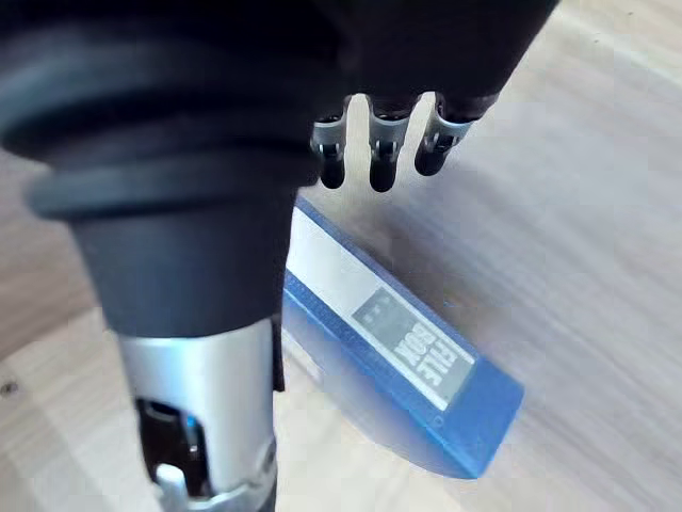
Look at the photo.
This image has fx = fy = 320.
The surface at <434, 465> and the blue folder near <449, 412> sit about 2.4 cm from each other.
The camera depth at the surface at <434, 465> is 11.5 cm.
Measured from the camera, the surface at <98, 249> is 4.8 cm away.
The blue folder near <449, 412> lies at roughly 10.8 cm from the camera.
The distance separating the surface at <203, 194> and the surface at <405, 405> is roughly 9.5 cm.
The surface at <203, 194> lies at roughly 4.3 cm from the camera.
The extra depth of the surface at <344, 357> over the surface at <452, 62> is 6.3 cm.
Relative to the camera, the surface at <405, 405> sits at a depth of 10.7 cm.
